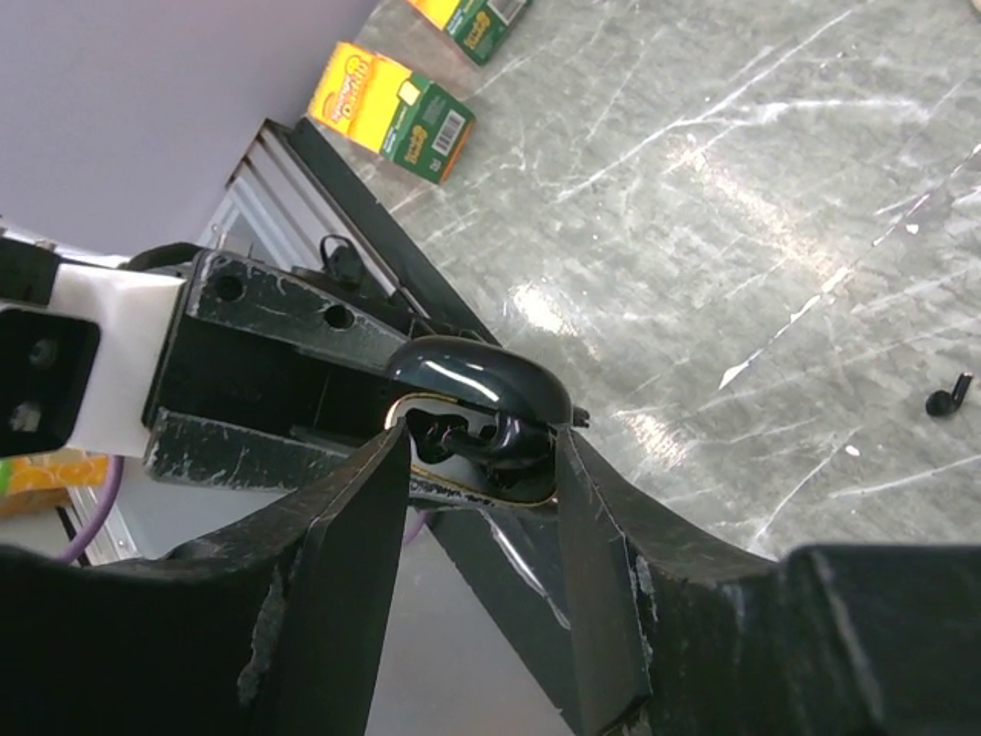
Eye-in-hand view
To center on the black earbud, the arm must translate right.
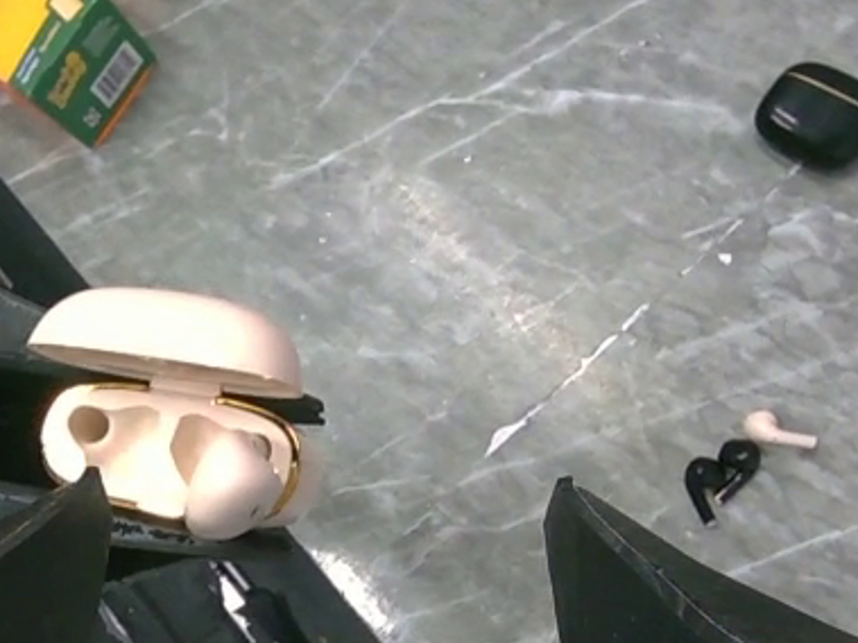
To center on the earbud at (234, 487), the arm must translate left.
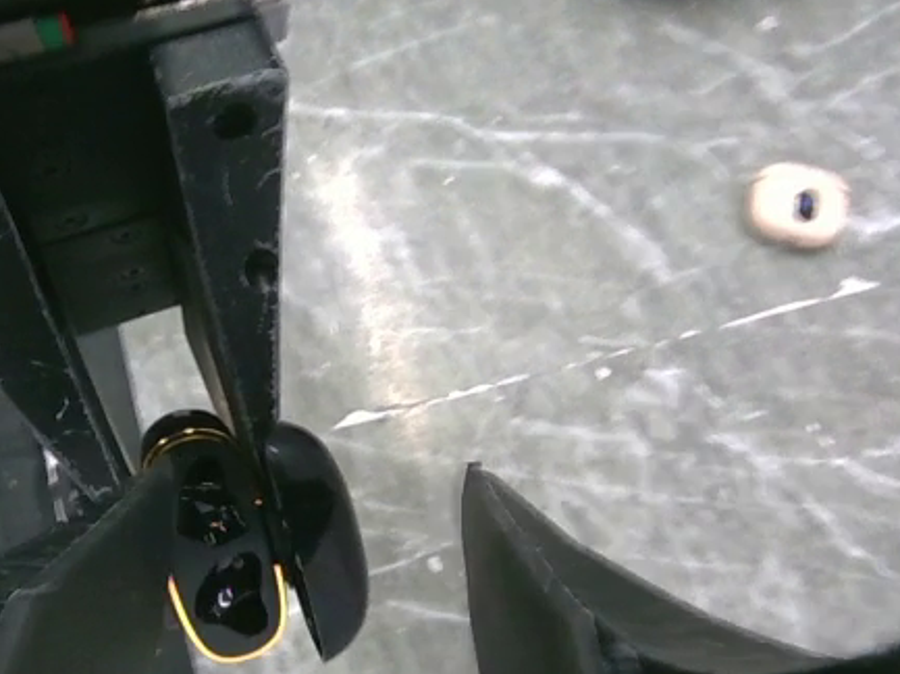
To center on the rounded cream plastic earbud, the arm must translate right.
